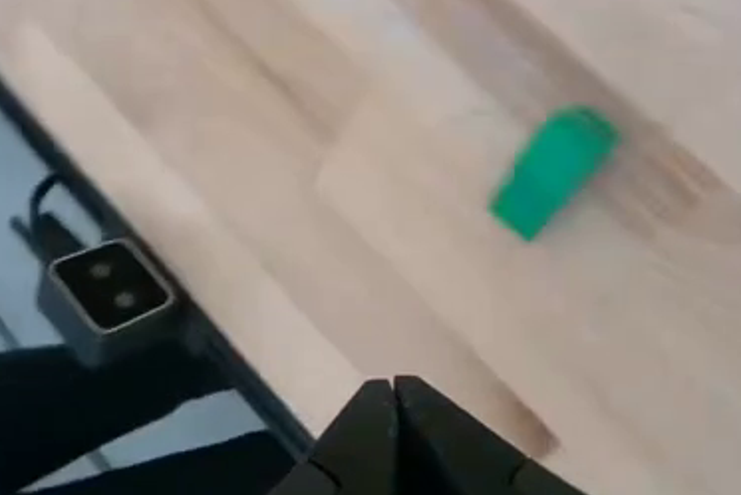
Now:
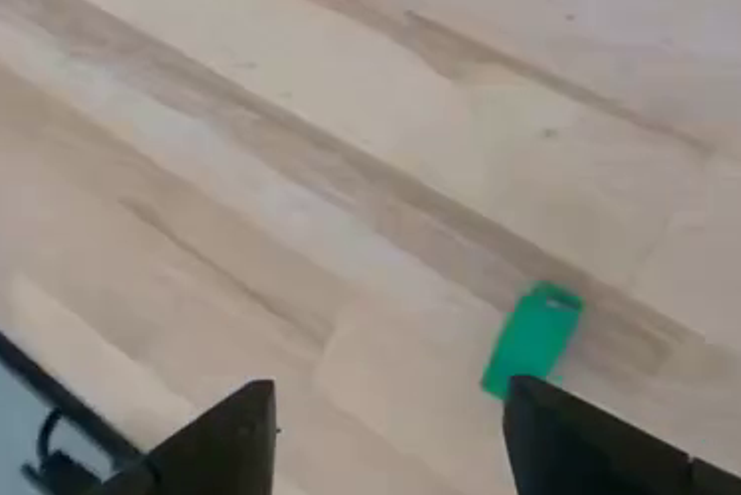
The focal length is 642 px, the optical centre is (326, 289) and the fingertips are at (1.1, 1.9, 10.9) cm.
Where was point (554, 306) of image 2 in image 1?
[586, 135]
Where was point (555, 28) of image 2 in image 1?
out of view
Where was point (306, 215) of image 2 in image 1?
out of view
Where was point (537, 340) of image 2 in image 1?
[557, 169]
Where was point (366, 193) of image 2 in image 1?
out of view
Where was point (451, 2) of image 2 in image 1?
out of view
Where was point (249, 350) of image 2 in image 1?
[254, 134]
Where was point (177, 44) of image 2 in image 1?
out of view
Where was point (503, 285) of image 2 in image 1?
[537, 102]
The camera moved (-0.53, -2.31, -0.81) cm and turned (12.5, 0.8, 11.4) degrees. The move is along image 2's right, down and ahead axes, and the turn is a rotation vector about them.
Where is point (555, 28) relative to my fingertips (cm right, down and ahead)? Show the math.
Match in image 1: out of view, so can't triangulate
Depth by eye ≈ 18.5 cm
Right of the camera = (x - centre x) × depth / focal length = (555 - 326) × 18.5 / 642 = 6.6 cm
Down from the camera = (y - centre y) × depth / focal length = (28 - 289) × 18.5 / 642 = -7.5 cm
From the fingertips = (right, down, depth) - fingertips = (6.6, -7.5, 18.5) - (1.1, 1.9, 10.9) = (5.5, -9.4, 7.6) cm
Between the fingers? no
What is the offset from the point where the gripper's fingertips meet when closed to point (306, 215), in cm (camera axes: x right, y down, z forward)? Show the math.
Match in image 1: out of view, so can't triangulate
Depth by eye ≈ 23.9 cm
Right of the camera = (x - centre x) × depth / focal length = (306 - 326) × 23.9 / 642 = -0.7 cm
Down from the camera = (y - centre y) × depth / focal length = (215 - 289) × 23.9 / 642 = -2.8 cm
From the fingertips = (right, down, depth) - fingertips = (-0.7, -2.8, 23.9) - (1.1, 1.9, 10.9) = (-1.8, -4.7, 13.0) cm
Between the fingers? no
